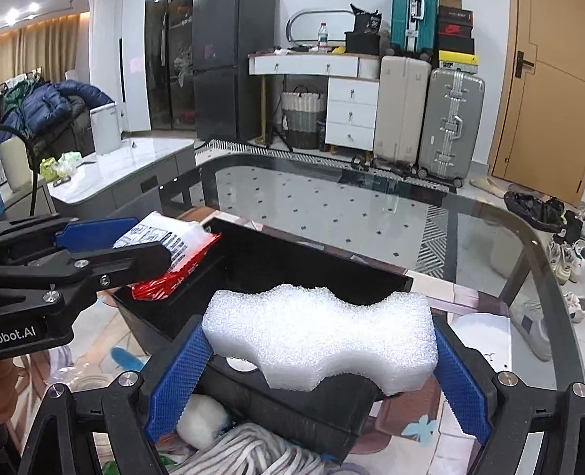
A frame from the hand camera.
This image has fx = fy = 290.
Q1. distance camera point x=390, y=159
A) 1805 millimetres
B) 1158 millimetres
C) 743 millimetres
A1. A)

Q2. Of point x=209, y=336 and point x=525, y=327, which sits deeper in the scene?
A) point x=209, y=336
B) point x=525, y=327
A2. B)

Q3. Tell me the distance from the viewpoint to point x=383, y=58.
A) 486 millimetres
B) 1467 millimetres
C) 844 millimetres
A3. B)

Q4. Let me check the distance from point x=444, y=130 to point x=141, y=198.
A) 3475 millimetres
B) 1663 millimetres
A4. B)

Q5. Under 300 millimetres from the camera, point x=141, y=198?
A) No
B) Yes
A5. A)

